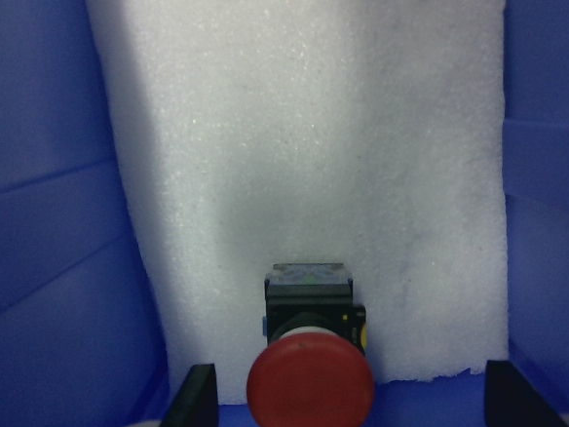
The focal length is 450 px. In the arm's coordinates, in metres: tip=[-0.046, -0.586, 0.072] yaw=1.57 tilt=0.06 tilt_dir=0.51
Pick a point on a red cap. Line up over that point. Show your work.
Red cap: at (311, 386)
Spot straight below the gripper: (347, 374)
Error right in the picture ≈ -0.013 m
Error up in the picture ≈ 0.011 m (measured in the arm's xy plane; from this camera angle, the point appears below the landing spot)
Picture right, in the arm's axes = (cos(yaw), sin(yaw)) = (cos(1.57), sin(1.57)) = (0.001, 1.000)
Picture up, in the arm's axes = (-sin(yaw), cos(yaw)) = (-1.000, 0.001)
Move = error right × picture right + error up × picture up = -0.013 × (0.001, 1.000) + 0.011 × (-1.000, 0.001) = (-0.011, -0.013) m
New position = tip + move = (-0.046, -0.586) + (-0.011, -0.013) = (-0.057, -0.599) m
Length of the move = √((-0.011)² + (-0.013)²) = 0.017 m
Lined up to begin with (within 0.02 m)? 0.017 < 0.02, so yes
